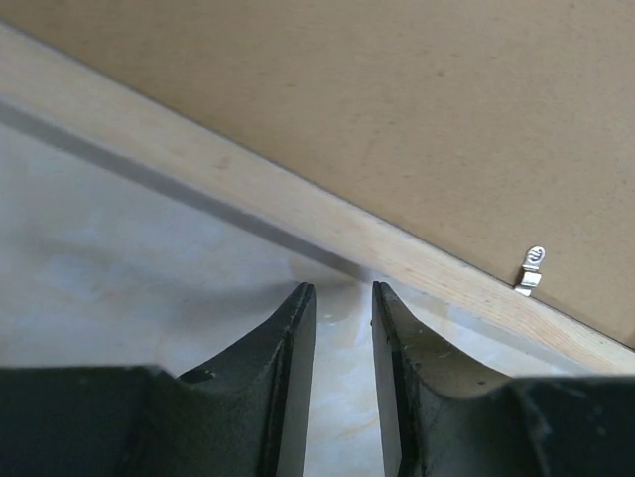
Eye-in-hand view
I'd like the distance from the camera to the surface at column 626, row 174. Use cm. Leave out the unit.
15.7
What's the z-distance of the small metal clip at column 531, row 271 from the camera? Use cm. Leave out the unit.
16.2
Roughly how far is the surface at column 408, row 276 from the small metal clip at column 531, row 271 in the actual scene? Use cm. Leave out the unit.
5.3
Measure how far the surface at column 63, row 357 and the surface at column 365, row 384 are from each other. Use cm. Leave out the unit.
10.8
